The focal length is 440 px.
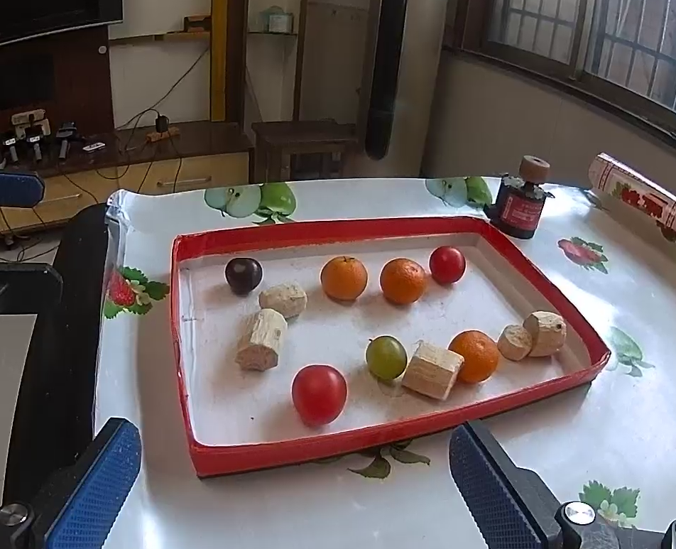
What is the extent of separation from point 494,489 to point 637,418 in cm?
27.4

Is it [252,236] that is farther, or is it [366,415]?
[252,236]

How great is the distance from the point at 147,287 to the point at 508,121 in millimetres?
1828

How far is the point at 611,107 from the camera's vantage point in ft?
4.152

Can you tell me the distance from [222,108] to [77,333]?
199.6 centimetres

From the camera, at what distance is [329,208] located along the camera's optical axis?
450 mm

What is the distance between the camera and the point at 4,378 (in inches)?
40.86

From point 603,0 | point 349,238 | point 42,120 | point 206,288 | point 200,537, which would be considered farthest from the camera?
point 42,120

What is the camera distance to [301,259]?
14.75 inches

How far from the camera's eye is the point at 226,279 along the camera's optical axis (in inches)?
12.60

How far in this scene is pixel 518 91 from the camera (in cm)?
165.6

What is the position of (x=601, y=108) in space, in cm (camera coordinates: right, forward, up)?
(97.3, 130.8, 61.5)

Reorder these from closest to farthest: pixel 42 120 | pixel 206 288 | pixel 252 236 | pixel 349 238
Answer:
pixel 206 288
pixel 252 236
pixel 349 238
pixel 42 120

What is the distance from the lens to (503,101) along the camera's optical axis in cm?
175.0

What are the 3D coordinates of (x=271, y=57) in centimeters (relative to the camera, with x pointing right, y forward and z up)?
(-29.6, 190.9, 105.4)

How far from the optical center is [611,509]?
20.3cm

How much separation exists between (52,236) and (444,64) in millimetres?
2080

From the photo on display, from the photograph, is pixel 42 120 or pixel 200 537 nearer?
pixel 200 537

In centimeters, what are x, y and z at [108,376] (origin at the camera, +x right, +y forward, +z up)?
(-13.1, 22.1, -5.8)

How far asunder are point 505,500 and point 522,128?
1.896m

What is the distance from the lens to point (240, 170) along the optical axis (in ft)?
6.023

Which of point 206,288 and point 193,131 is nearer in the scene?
point 206,288

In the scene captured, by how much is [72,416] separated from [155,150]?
172.5cm
